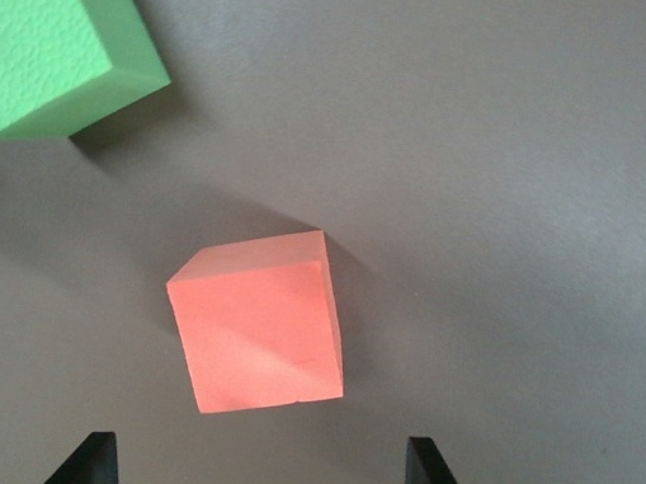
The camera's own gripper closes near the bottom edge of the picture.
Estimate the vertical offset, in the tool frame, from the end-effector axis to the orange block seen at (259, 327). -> Up by 39 millimeters.
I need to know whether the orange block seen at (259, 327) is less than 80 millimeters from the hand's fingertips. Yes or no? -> Yes.
